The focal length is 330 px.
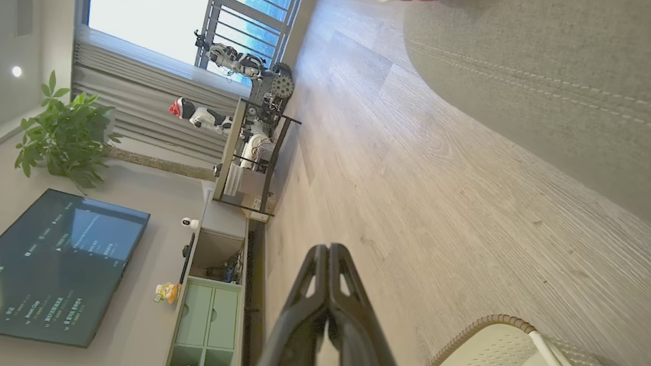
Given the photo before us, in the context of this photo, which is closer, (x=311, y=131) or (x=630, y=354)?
(x=630, y=354)

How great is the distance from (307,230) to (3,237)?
2127mm

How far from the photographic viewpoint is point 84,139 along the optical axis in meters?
2.978

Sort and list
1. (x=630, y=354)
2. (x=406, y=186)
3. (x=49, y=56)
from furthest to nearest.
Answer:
(x=49, y=56)
(x=406, y=186)
(x=630, y=354)

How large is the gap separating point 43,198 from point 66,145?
23.19 inches

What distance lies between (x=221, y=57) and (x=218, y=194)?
1.508 m

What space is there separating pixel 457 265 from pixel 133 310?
216.5cm

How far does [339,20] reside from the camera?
2.241 metres

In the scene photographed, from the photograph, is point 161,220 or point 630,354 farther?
point 161,220

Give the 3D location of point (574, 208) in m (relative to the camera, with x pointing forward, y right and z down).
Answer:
(0.500, 0.378, 0.039)

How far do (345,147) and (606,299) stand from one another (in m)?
1.151

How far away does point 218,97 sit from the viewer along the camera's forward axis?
11.877 feet

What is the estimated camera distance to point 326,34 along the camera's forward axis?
2541mm

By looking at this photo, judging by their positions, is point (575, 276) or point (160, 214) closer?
point (575, 276)

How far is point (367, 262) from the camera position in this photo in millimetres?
1026

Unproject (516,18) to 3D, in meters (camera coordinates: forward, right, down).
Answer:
(0.220, 0.124, -0.107)

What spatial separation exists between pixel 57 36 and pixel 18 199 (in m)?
1.792

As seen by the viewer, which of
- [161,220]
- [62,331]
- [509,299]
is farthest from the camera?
[161,220]

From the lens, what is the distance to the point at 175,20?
3550 millimetres

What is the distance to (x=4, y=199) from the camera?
8.061 feet

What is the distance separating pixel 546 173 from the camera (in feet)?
1.825

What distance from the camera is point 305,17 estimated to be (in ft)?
11.405

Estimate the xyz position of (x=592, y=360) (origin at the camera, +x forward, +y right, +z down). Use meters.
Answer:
(0.386, 0.326, 0.216)
